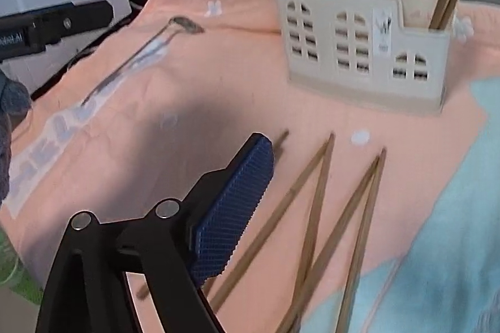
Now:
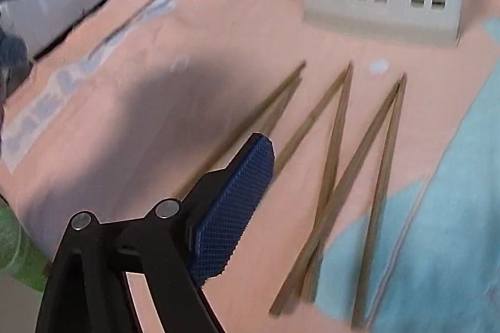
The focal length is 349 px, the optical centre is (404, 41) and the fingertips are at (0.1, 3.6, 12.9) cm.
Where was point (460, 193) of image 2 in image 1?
[430, 273]
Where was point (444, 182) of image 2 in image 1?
[416, 262]
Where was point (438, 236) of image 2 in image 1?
[407, 312]
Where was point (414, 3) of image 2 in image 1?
[396, 74]
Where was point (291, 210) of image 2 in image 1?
[271, 286]
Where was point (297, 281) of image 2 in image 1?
out of view
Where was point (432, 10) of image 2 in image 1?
[414, 81]
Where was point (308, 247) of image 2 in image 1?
[287, 318]
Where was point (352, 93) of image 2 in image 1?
[332, 166]
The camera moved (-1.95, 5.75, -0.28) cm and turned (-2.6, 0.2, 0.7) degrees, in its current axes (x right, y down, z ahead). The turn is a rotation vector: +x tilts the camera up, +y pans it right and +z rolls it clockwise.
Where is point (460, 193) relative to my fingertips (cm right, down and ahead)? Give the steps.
Same point in image 1: (430, 273)
Lens distortion: too large to triangulate
Depth by eye ~ 23.5 cm
Right of the camera ~ 4.1 cm
Down from the camera ~ 11.1 cm
From the fingertips = (right, down, depth) - fingertips = (4.1, 11.1, 23.5) - (0.1, 3.6, 12.9) = (4.0, 7.5, 10.6) cm
Between the fingers? no
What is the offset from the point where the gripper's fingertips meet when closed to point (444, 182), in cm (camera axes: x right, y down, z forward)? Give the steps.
Same point in image 1: (416, 262)
Lens distortion: too large to triangulate
Depth by eye ~ 24.4 cm
Right of the camera ~ 3.0 cm
Down from the camera ~ 10.6 cm
From the fingertips = (right, down, depth) - fingertips = (3.0, 10.6, 24.4) - (0.1, 3.6, 12.9) = (2.9, 7.0, 11.5) cm
Between the fingers? no
